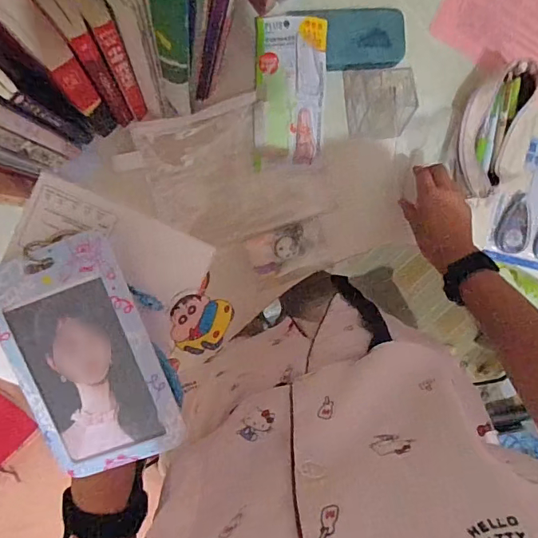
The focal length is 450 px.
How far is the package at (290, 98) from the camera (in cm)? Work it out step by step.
Endpoints: (292, 14), (289, 163)
Actual size ~ 20.2 cm
Apparent size = sqrt((292 - 289)**2 + (163 - 14)**2) = 149 px
Distance from the camera = focal length * actual size / apparent size = 450 * 20.2 / 149 = 61.0 cm
